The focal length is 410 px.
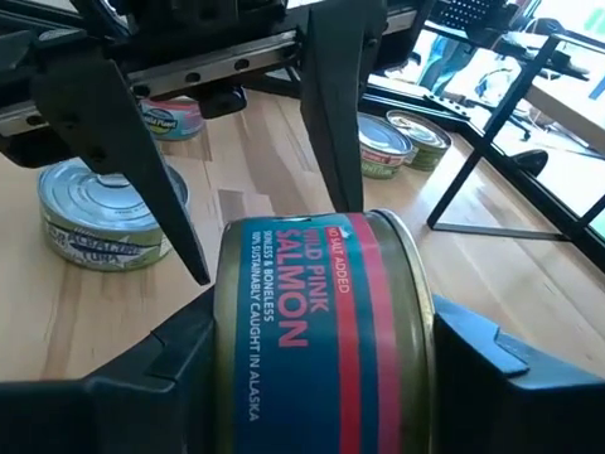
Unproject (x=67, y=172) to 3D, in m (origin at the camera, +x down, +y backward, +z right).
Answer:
(-0.034, -0.243, -0.145)

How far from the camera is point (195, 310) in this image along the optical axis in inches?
3.31

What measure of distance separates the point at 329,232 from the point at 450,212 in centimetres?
39.4

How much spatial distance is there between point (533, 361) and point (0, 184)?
31.6 cm

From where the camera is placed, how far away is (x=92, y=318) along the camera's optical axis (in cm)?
21.3

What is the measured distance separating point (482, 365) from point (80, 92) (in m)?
0.138

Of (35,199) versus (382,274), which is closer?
(382,274)

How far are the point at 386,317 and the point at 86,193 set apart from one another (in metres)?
0.218

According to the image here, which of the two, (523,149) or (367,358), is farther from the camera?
(523,149)

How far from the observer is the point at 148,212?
9.58 inches

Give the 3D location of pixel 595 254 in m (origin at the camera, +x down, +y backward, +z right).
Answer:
(0.030, -0.476, 0.329)

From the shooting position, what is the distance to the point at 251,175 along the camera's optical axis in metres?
0.379

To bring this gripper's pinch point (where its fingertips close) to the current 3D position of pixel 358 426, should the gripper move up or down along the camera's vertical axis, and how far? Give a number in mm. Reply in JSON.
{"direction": "down", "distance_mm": 17}

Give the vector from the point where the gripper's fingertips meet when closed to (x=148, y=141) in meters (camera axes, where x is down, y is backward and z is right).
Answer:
(-0.048, -0.029, -0.058)

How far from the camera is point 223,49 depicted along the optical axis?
154 millimetres

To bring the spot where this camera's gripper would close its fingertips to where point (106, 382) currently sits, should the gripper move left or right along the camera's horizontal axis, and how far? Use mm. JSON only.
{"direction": "left", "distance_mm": 23}

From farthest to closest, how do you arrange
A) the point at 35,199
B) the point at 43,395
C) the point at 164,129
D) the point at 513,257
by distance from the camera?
1. the point at 513,257
2. the point at 164,129
3. the point at 35,199
4. the point at 43,395

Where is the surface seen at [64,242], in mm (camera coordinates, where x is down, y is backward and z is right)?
(9, -229, -138)

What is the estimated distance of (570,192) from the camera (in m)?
0.561

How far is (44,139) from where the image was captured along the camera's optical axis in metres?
0.150

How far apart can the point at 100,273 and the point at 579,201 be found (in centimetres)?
57.3

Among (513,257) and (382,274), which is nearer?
(382,274)

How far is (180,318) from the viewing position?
0.080 m

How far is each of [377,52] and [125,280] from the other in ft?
0.612

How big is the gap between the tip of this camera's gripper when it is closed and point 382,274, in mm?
28

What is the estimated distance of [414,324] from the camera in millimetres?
81

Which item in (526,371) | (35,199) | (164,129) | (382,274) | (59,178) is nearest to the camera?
(526,371)
